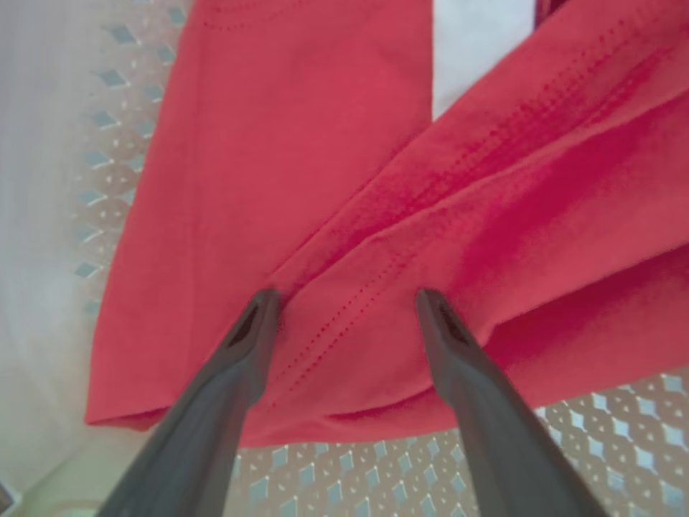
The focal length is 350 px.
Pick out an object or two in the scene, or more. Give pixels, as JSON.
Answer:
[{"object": "red clothing", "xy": [542, 216]}]

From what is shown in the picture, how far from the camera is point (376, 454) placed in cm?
15.7

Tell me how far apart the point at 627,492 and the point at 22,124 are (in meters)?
0.21

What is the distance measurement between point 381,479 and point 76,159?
0.17 metres

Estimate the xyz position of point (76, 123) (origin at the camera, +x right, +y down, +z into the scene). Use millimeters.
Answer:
(-85, -43, 111)

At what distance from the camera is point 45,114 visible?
10.3 centimetres

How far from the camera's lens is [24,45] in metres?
0.09

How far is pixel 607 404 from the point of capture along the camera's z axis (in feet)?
0.41

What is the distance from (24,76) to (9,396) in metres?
0.10

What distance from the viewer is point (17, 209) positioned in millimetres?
107

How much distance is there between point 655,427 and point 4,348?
8.53 inches

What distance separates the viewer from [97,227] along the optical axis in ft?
0.43

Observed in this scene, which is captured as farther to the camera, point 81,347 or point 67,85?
point 81,347

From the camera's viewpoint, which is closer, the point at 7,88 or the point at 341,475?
the point at 7,88

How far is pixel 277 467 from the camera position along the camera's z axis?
13.3 centimetres

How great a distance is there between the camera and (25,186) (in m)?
0.11

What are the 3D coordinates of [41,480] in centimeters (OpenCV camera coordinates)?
(-9.3, 6.8, 10.1)

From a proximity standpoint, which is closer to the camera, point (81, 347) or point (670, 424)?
point (670, 424)
